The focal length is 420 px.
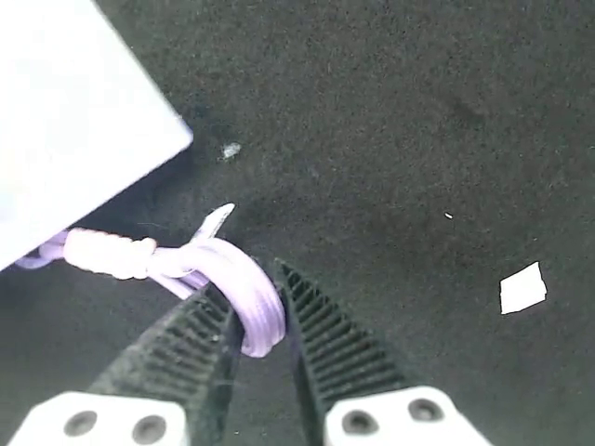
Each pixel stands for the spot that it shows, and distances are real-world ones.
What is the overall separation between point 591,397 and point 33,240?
29.9 cm

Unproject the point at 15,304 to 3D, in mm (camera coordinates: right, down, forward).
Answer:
(-126, 39, 192)

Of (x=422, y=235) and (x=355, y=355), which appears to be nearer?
(x=355, y=355)

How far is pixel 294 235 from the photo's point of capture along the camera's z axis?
19.6cm

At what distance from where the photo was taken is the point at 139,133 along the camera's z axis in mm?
175

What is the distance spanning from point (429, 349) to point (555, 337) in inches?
2.76

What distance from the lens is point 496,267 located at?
0.212m

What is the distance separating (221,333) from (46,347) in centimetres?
14.4

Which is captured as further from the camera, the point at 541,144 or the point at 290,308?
the point at 541,144

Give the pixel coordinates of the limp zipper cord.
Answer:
(187, 261)

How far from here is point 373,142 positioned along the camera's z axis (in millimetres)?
189

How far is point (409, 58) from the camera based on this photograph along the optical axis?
0.595 ft

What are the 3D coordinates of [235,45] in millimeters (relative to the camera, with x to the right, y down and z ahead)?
(-23, -71, 173)

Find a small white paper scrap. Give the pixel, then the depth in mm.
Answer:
[521,289], 216 mm

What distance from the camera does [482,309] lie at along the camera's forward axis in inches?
8.54

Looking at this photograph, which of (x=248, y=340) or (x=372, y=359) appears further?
(x=248, y=340)

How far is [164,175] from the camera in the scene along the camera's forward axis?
0.183m

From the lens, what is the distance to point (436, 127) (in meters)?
0.190

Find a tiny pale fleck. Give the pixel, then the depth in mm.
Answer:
[230, 150], 183 mm

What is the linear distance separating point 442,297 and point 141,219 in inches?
5.91
